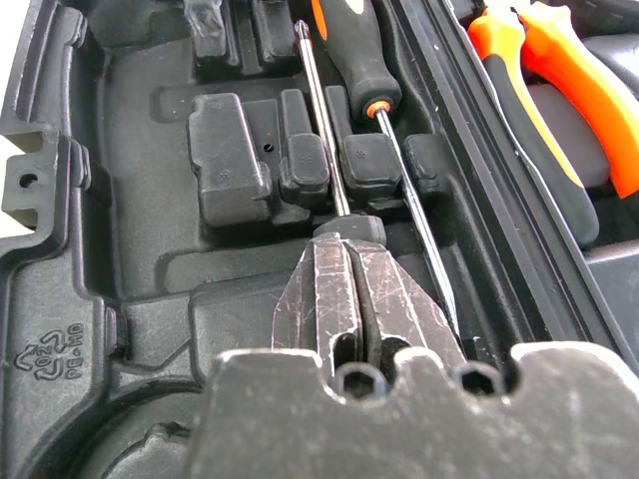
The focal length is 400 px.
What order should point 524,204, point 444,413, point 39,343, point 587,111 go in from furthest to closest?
point 587,111, point 524,204, point 39,343, point 444,413

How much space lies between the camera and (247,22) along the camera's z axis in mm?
167

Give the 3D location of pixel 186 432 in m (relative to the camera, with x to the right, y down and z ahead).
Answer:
(-0.032, 0.049, 0.097)

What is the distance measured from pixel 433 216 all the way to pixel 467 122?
3.4 cm

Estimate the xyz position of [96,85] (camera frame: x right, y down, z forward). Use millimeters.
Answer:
(-83, -58, 148)

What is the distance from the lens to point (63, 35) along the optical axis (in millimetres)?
141

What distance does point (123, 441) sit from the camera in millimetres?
97

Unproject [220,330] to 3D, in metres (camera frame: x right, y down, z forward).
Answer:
(-0.024, 0.024, 0.102)

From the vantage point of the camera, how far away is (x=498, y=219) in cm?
11.4

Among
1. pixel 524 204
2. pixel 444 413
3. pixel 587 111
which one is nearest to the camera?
pixel 444 413

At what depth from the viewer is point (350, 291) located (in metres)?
0.072

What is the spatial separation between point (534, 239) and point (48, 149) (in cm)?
14.4

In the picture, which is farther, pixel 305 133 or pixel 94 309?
pixel 305 133

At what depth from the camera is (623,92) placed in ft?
0.469

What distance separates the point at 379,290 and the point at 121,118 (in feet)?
0.405

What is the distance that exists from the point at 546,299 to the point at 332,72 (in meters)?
0.112

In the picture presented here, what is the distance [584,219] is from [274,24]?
0.136m

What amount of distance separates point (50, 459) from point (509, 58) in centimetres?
18.7

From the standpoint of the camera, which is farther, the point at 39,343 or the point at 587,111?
the point at 587,111

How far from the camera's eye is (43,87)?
0.129 m

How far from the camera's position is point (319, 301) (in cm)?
7.0

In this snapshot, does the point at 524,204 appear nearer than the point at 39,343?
No

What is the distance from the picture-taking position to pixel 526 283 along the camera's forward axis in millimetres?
105
